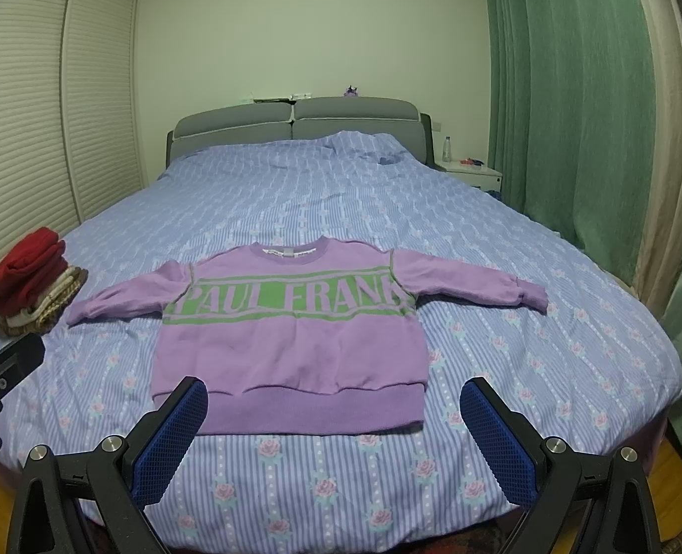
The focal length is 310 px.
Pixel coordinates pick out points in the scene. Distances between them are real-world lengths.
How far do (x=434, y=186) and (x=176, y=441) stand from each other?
110.3 cm

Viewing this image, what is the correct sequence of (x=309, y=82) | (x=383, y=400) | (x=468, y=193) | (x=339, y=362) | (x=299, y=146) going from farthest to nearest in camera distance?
(x=309, y=82) → (x=299, y=146) → (x=468, y=193) → (x=339, y=362) → (x=383, y=400)

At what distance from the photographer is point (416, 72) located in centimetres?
190.1

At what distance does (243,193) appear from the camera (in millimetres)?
971

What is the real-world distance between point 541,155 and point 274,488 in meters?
2.010

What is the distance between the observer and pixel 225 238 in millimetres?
625

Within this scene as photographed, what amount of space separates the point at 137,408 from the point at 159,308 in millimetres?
170

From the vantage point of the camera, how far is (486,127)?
2085 millimetres

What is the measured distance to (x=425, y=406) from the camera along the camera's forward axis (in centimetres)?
30.6

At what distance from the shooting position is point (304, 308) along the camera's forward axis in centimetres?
44.5

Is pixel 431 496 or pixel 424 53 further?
pixel 424 53

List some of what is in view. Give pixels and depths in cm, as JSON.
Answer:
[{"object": "sweatshirt", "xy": [287, 337], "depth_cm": 38.5}, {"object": "striped bedspread", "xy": [528, 368], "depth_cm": 34.1}]

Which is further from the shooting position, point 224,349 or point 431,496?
point 224,349

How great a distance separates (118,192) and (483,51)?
3.016 m

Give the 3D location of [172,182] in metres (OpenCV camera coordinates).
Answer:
(-0.821, -0.469, 1.299)

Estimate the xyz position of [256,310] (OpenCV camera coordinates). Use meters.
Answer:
(-0.121, 0.047, 0.428)

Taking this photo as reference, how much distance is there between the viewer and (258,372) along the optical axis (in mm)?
335

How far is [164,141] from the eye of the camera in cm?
203.1
